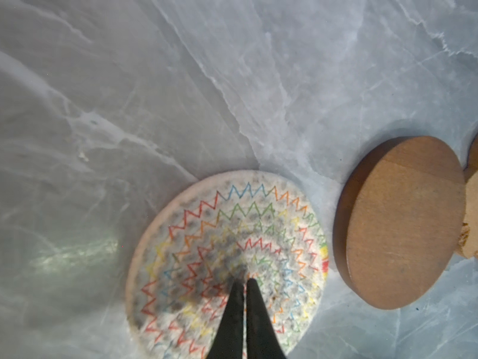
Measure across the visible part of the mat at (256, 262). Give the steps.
Real size ≈ 10.1 cm
Edges: (128, 270), (329, 258)
Apparent size = √((329 − 128)² + (270 − 258)²) = 201 px
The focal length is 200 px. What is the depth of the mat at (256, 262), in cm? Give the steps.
Distance = focal length × real size / apparent size = 200 × 10.1 / 201 = 10.0 cm
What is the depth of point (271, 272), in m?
0.103
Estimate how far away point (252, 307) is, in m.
0.074
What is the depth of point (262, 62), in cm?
9.5
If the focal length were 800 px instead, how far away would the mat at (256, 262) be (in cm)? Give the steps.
Distance = focal length × real size / apparent size = 800 × 10.1 / 201 = 40.2 cm
